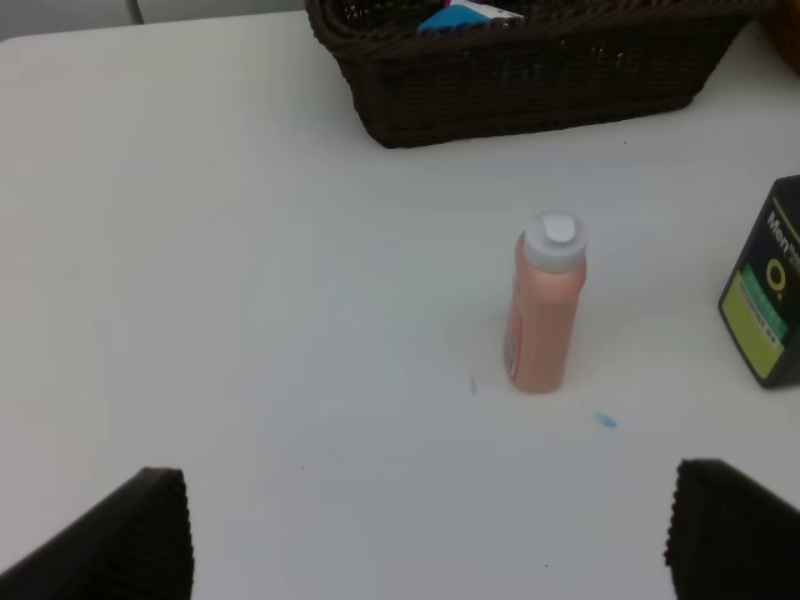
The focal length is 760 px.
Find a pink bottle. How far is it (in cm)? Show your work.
Location: (546, 311)
Edge pixels: (511, 298), (577, 306)
Size in the image = √((577 - 511)² + (306 - 298)²) = 66 px
True size ≈ 3.3 cm
Distance = focal length × true size / size in the image = 760 × 3.3 / 66 = 38.0 cm
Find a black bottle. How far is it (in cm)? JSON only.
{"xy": [768, 301], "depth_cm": 39.1}
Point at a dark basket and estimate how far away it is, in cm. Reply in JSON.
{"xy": [536, 95], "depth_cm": 51.5}
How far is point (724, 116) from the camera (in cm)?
55.6
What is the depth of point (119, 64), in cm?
60.8
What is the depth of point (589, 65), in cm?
49.9
